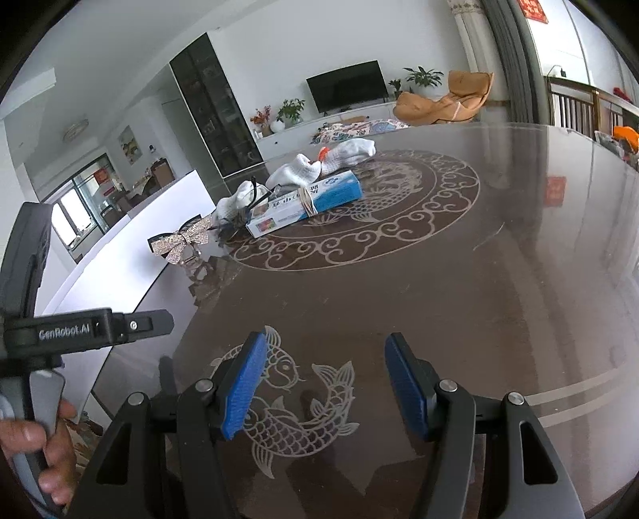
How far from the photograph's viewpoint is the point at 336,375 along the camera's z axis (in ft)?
0.442

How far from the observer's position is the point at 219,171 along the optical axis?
3.386 metres

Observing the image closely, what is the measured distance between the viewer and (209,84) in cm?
238.2

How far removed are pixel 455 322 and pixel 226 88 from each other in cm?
370.8

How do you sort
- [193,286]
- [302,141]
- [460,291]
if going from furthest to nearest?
[302,141] → [193,286] → [460,291]

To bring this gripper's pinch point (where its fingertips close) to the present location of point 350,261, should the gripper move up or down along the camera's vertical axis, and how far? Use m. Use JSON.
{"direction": "up", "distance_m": 0.048}

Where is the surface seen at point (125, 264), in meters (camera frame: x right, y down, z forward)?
(-0.292, -0.015, 0.275)

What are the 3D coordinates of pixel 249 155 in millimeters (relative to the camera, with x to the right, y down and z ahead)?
(-1067, -1716, 3128)

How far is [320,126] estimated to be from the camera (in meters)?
2.620

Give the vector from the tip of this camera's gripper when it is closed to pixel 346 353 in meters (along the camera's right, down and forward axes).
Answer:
(0.013, 0.011, 0.015)

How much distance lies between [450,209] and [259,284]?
0.201 metres

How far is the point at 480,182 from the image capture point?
0.237 meters

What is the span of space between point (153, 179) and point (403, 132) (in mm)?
4488

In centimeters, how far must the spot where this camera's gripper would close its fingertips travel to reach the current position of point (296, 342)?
3.9

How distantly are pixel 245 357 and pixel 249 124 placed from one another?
140.83 inches

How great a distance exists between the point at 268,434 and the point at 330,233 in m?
0.193

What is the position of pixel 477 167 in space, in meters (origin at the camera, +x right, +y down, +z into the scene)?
(0.212, -0.147, 0.267)

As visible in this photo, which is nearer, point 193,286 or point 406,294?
point 406,294

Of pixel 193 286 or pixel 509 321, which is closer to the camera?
pixel 509 321

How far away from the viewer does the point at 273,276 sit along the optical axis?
0.745ft

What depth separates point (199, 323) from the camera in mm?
214

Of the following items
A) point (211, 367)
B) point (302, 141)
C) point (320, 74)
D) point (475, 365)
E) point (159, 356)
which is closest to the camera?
point (475, 365)

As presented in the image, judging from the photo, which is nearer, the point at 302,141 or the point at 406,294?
the point at 406,294

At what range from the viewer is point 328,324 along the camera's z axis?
165 millimetres

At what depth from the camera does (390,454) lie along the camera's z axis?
0.091 metres

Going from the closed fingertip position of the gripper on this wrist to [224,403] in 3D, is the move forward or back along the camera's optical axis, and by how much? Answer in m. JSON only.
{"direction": "back", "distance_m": 0.060}

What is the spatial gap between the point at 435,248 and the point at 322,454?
168mm
